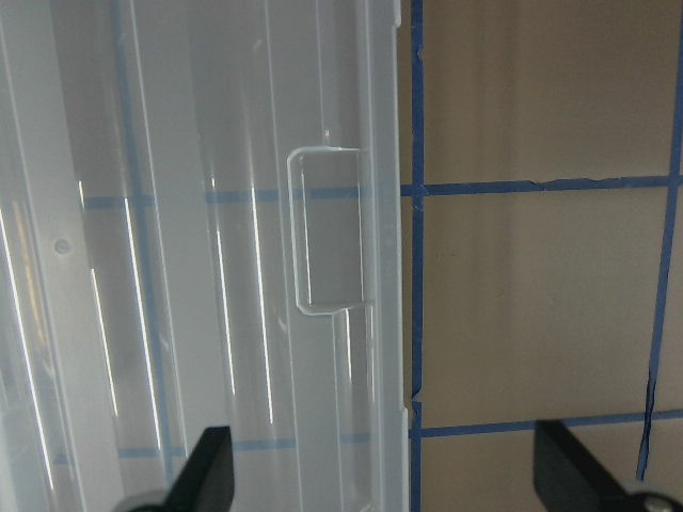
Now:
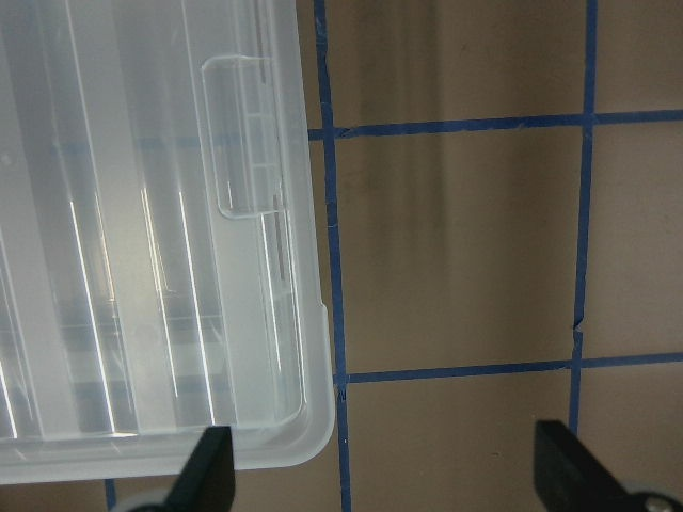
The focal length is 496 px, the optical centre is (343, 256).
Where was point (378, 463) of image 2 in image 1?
out of view
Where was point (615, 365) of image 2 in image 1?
[457, 433]
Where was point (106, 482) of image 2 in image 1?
out of view
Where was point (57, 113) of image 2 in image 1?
out of view
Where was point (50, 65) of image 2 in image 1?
out of view
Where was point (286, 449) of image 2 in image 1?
out of view
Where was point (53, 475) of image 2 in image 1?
out of view
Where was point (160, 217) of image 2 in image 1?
out of view
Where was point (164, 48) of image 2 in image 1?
out of view
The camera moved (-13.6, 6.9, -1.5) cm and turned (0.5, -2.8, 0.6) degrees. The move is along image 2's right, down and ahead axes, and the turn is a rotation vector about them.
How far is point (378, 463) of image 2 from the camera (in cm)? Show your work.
In image 1: out of view, so can't triangulate
Depth ≈ 51.6 cm
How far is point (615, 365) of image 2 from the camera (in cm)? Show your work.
In image 1: (457, 433)
Lens distortion: small
Without the rotation = (457, 433) rotated by (-0.5, 2.8, -0.6) degrees = (485, 439)
Disparity in x = 485 − 615 = -130 px
Pixels from centre = 485 − 343 = 142 px
Depth = (focal length × move right − pixels from centre × move ahead) ÷ disparity = (496 × (-13.6) − 142 × (-1.5)) ÷ (-130) = (-6745.6 − (-213)) ÷ (-130) = -6532.6 ÷ (-130) = 50.3 cm
